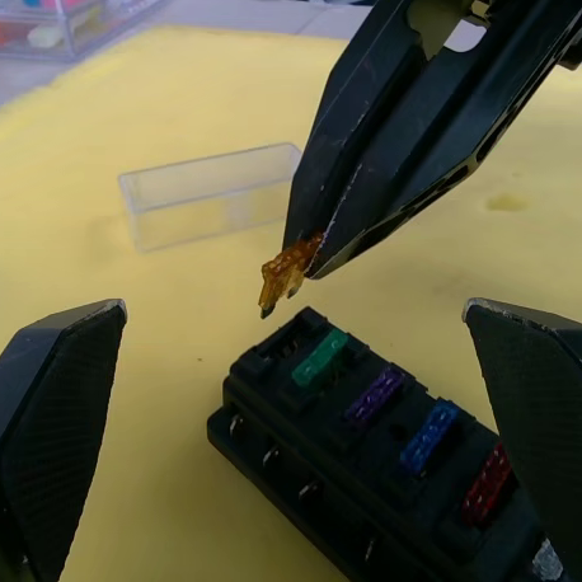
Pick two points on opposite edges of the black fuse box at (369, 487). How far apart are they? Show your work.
Real size ≈ 4.8 cm
Opposite edges: (315, 543), (451, 404)
Size in the image = √((451 − 315)² + (543 − 404)²) = 194 px
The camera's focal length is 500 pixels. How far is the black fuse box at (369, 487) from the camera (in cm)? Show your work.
Depth = focal length × real size ÷ size in the image = 500 × 4.8 ÷ 194 = 12.4 cm
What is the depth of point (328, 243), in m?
0.10
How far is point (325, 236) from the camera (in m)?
0.10
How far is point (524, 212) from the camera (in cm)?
24.3
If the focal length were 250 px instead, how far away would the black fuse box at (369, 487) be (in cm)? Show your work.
Depth = focal length × real size ÷ size in the image = 250 × 4.8 ÷ 194 = 6.2 cm
